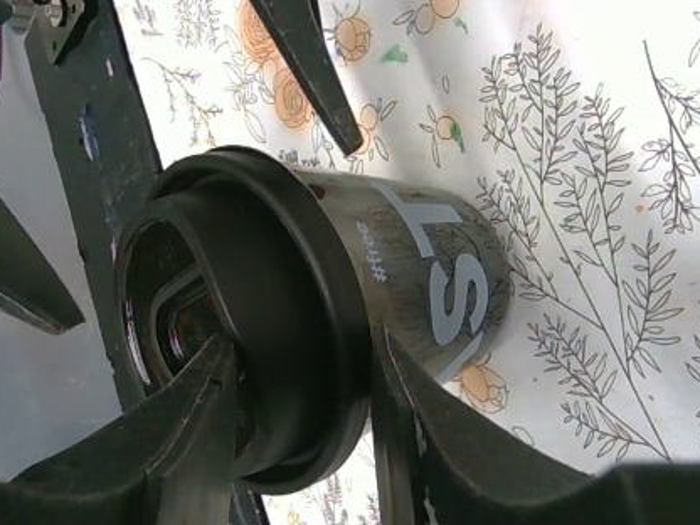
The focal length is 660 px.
jaw tip to the dark printed cup near (441, 273) distance (cm):
5
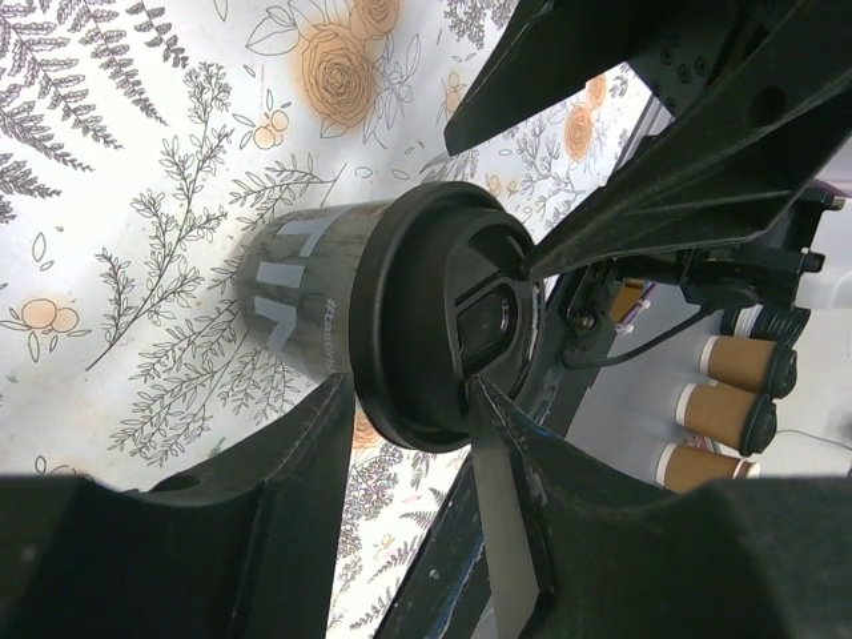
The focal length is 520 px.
jaw tip to the takeout coffee near (398, 320) distance (cm):
2
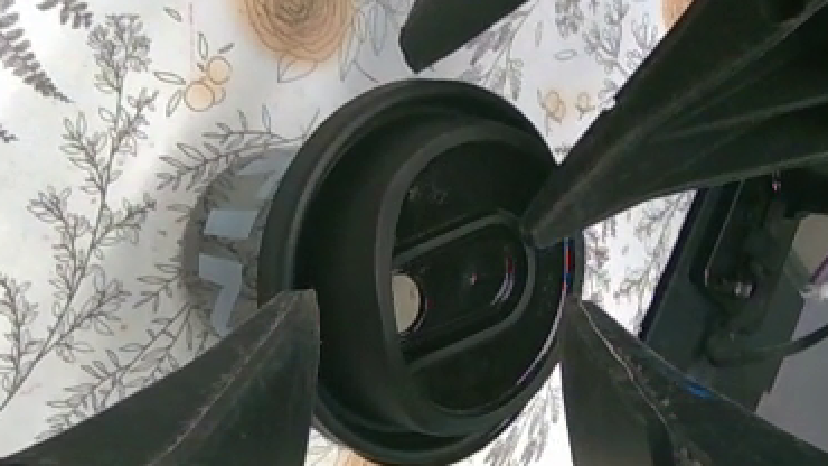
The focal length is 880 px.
jaw tip to the black lid near (421, 276) distance (cm):
4
